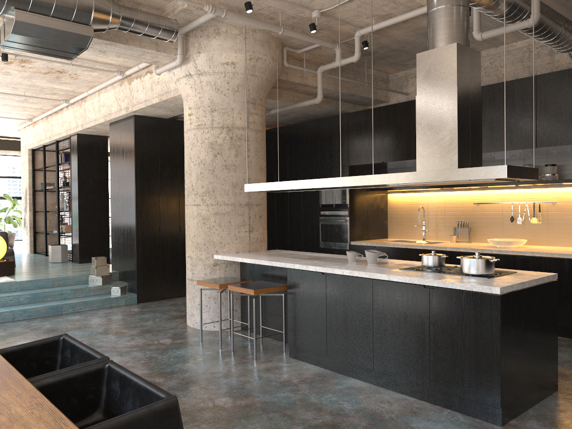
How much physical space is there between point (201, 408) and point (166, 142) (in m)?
5.42

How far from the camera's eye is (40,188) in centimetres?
1177

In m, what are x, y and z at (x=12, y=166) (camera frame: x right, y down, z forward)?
(-8.04, -1.42, 14.57)

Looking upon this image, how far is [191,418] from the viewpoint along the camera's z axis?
3.56 m

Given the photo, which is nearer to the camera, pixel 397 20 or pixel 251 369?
pixel 251 369

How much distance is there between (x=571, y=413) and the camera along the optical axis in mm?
3566

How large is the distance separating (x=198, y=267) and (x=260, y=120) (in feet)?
6.63

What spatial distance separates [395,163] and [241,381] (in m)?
4.51

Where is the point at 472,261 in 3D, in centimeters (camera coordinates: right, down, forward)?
(145, 36, 385)

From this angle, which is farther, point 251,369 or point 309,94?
point 309,94

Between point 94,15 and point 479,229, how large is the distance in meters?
5.82

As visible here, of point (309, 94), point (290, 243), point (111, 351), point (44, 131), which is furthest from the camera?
point (44, 131)

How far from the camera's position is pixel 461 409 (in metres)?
3.58

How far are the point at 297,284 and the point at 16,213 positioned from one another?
12710 millimetres

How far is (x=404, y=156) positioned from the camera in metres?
7.17

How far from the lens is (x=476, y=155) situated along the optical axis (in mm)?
4069

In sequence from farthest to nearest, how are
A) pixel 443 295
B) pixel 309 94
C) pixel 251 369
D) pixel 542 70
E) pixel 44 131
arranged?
pixel 44 131 > pixel 309 94 > pixel 542 70 > pixel 251 369 > pixel 443 295

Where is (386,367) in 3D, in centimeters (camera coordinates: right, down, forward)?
(83, 126, 407)

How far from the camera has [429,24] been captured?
4.09 meters

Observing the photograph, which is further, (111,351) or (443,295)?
(111,351)

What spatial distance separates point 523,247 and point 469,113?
3.22 metres

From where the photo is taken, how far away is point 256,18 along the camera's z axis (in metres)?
5.86

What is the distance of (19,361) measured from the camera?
9.50 feet
